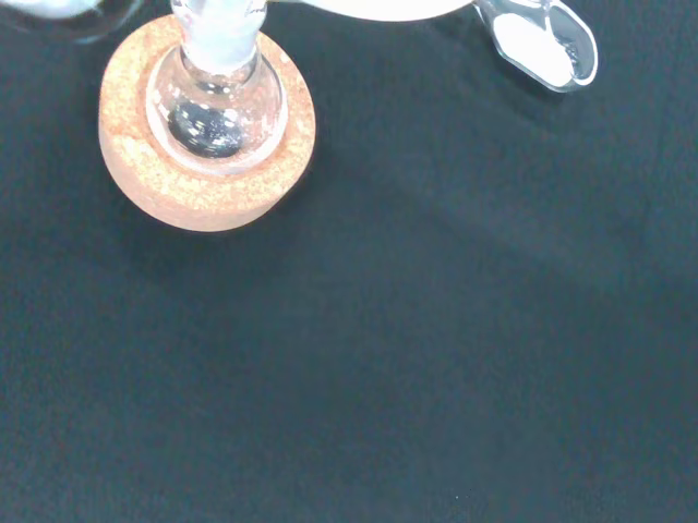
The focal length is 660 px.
Prompt: Which would the camera see as farther away: the spot at pixel 91,372 or the spot at pixel 436,494?
Response: the spot at pixel 436,494

Prompt: What's the range from the camera to the spot at pixel 144,276?
Response: 25.5 cm

Prompt: Need depth of the spot at pixel 327,105 from the camera.
Response: 29.7 cm

Prompt: Camera distance of the spot at pixel 264,354?
Response: 26.7 cm

Prompt: What's the spatial distance between the round-bottom flask at 216,109 and the spot at pixel 327,105?
Response: 7.7 cm

